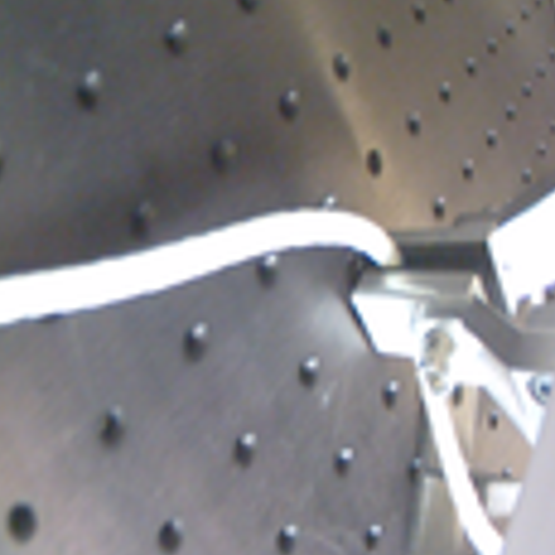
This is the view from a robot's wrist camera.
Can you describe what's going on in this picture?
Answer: A thick white cable or tube stretches in from the left and curves down toward some metal and white parts on the right. Behind it is a shiny grey-brown metal surface covered in regularly spaced holes. The image is a bit blurry, and the white parts are very bright.
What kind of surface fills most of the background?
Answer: A metallic surface dotted with holes
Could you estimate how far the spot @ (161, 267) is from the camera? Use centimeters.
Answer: I'd estimate 10.3cm.
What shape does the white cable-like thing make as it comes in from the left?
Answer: A long, gentle arch
